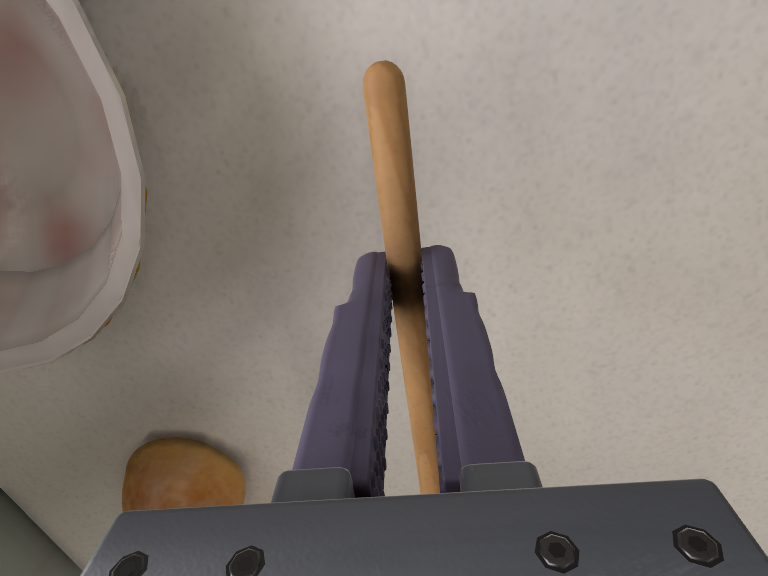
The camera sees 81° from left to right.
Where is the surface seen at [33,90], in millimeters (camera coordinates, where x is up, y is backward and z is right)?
(101, -231, -179)

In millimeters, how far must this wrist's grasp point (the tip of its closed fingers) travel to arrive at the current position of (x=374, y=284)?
29

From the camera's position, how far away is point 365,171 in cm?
24.8

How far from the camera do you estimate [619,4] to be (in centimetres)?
20.7

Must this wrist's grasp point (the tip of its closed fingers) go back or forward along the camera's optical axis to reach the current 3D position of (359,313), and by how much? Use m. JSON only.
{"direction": "back", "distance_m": 0.043}

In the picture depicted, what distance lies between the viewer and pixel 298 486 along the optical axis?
0.241 feet

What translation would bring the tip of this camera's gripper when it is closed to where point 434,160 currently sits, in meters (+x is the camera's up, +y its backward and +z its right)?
(0.062, -0.075, 0.019)

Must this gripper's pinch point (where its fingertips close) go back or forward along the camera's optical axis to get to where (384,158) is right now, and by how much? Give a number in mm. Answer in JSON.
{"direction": "back", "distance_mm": 30}

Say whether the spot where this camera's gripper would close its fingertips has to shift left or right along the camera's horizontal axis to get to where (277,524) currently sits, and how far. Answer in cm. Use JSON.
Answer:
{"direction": "left", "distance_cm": 2.2}

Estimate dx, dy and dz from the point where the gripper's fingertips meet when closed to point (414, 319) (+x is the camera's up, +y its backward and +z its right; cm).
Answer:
(-1.8, 0.4, 0.3)

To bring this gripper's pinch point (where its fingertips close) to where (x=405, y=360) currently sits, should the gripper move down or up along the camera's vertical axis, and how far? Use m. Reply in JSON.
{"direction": "down", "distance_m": 0.035}

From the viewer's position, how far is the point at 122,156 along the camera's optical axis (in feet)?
0.593

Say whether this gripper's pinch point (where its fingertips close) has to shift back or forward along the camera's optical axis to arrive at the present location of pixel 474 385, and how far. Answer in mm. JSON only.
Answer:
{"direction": "back", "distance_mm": 75}

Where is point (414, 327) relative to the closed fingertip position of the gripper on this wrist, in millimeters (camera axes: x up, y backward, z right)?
(-21, 3, 3)

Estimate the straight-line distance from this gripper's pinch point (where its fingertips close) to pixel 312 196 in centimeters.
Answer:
11.0

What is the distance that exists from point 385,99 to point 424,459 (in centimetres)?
14.6

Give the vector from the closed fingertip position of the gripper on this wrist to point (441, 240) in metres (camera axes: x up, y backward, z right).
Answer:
(0.021, -0.096, 0.025)

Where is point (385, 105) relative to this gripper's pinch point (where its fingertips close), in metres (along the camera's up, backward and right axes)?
(0.046, 0.037, -0.008)
